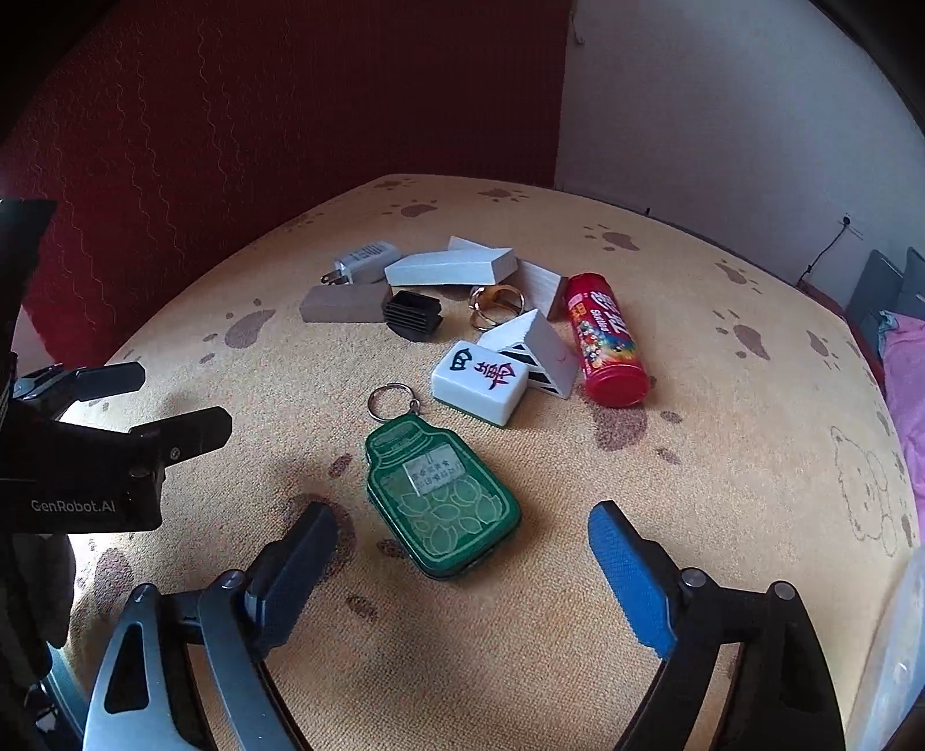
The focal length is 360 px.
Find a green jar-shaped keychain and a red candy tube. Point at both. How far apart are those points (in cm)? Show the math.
Green jar-shaped keychain: at (435, 494), depth ≈ 12.7 cm
Red candy tube: at (614, 374), depth ≈ 15.7 cm
Gap across the image ≈ 9.4 cm
Depth gap = 15.7 − 12.7 = 3.0 cm
Straight-line distance = √(gap across the image² + depth gap²) = √(9.4² + 3.0²) = 9.9 cm
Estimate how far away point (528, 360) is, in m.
0.170
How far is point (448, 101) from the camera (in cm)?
53.0
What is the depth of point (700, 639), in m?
0.049
